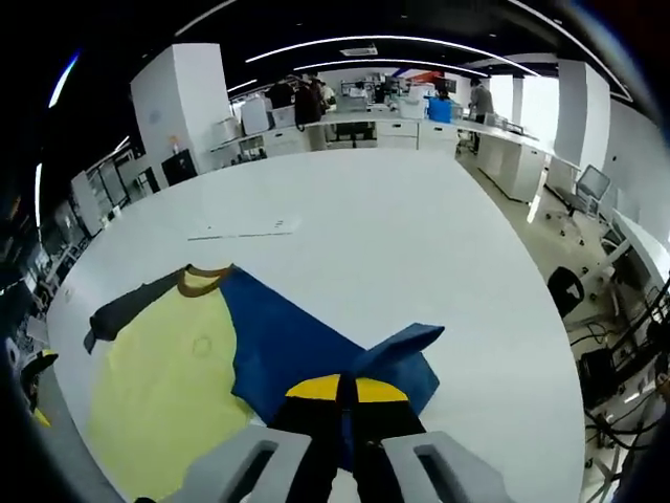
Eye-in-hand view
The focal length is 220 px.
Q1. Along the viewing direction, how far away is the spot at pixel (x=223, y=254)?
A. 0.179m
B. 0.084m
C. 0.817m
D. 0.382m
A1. D. 0.382m

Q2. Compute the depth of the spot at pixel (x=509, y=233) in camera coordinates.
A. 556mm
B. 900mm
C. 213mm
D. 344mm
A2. D. 344mm

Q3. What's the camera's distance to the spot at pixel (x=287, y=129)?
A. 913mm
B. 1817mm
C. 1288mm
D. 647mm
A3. B. 1817mm

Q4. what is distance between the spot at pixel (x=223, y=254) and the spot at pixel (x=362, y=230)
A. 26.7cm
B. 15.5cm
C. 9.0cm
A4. A. 26.7cm

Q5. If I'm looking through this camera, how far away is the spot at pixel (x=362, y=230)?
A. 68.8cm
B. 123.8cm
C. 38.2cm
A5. C. 38.2cm

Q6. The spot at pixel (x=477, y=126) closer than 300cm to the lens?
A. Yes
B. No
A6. A. Yes

